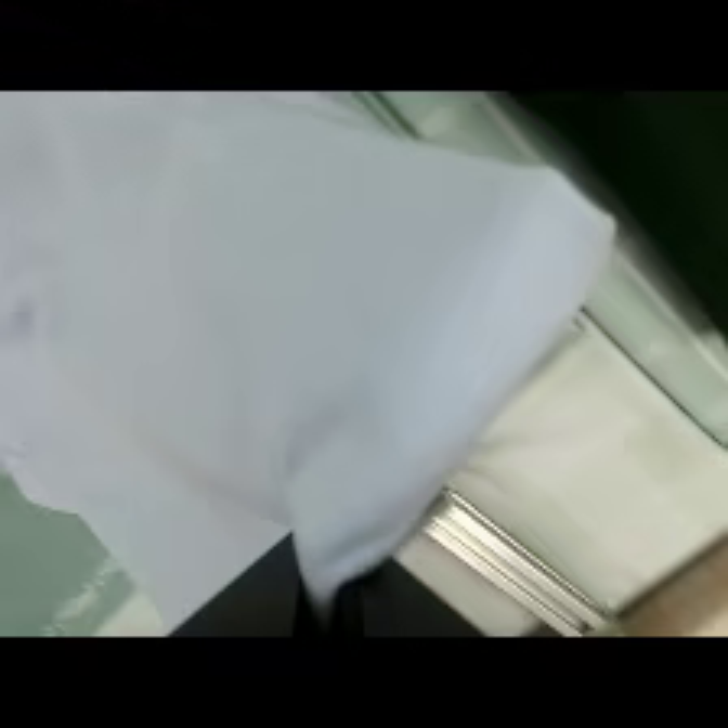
[request] Depth to the point at column 628, row 307, please. I need it in millimetres. Leave out the unit.
[reply] 356
[request] How far into the scene is the point at column 654, row 320, counting from the camera (millimetres)? Leave out the unit.
[reply] 359
[request] what is distance of the point at column 446, row 524 to the camera
I need it in millimetres. Leave out the unit.
[reply] 397
